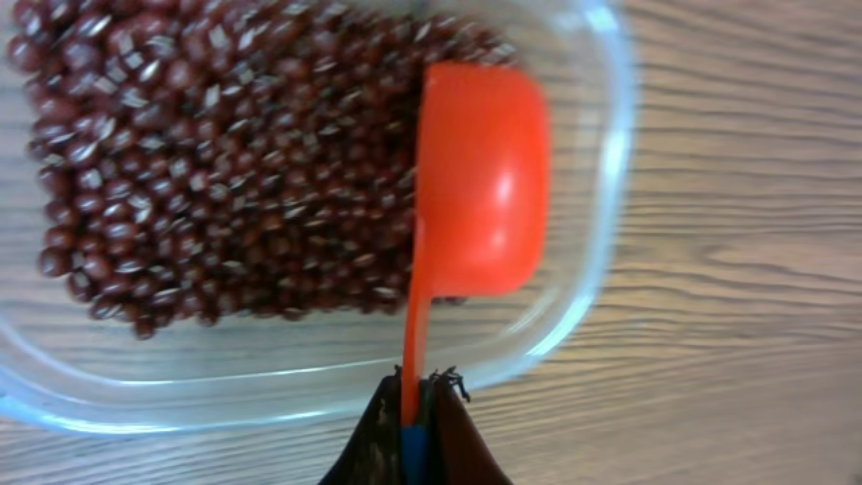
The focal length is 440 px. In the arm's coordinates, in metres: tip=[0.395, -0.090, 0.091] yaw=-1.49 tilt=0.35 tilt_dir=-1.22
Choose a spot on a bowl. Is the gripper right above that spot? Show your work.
Bowl: pixel (252, 371)
Spot straight below the gripper: (367, 286)
Error right in the picture ≈ -0.043 m
Error up in the picture ≈ -0.049 m
Picture right, in the arm's axes = (cos(yaw), sin(yaw)) = (cos(-1.49), sin(-1.49)) = (0.081, -0.997)
Picture up, in the arm's axes = (-sin(yaw), cos(yaw)) = (0.997, 0.081)
Move = error right × picture right + error up × picture up = -0.043 × (0.081, -0.997) + (-0.049) × (0.997, 0.081) = (-0.052, 0.039) m
New position = tip + move = (0.395, -0.090) + (-0.052, 0.039) = (0.343, -0.051) m
Length of the move = √((-0.052)² + 0.039²) = 0.065 m
Lined up (within 0.02 m)? 0.065 ≥ 0.02, so no
